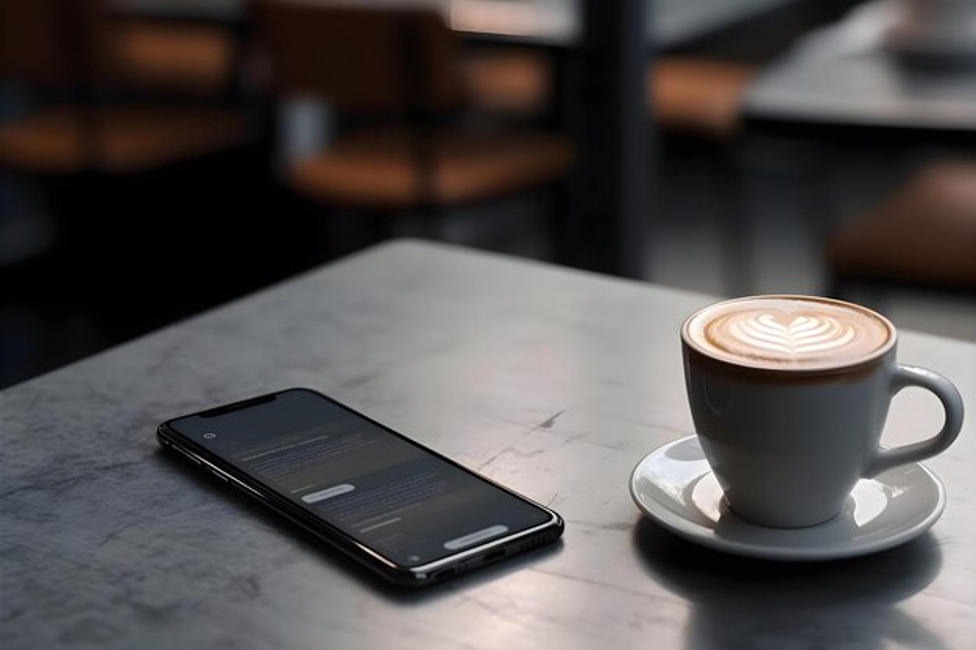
(1) What's the distance to the white coffee cup from the camera position (mm)? No need to be exact. Answer in JSON.
Solution: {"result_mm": 901}
(2) What depth would a depth sensor at the camera report for the white saucer (mm)? No need to be exact. Answer in JSON.
Solution: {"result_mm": 930}
(3) Is distance camera to the smartphone smaller than 2000 mm? Answer in JSON.
Solution: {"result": true}
(4) What's the distance to point (406, 424) from the camera position (mm)? No need to be exact. Answer in JSON.
Solution: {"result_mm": 1056}
(5) How far from the camera would you say point (373, 402) is (mm)? No need to be exact. Answer in JSON.
Solution: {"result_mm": 1083}
(6) How much is the distance from the smartphone seen at (362, 485) to the white coffee cup seen at (800, 402) (mm)? No need to be exact. Answer in JSON.
Solution: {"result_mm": 192}
(7) More than 2000 mm between the camera and point (661, 469)? Answer in JSON.
Solution: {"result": false}
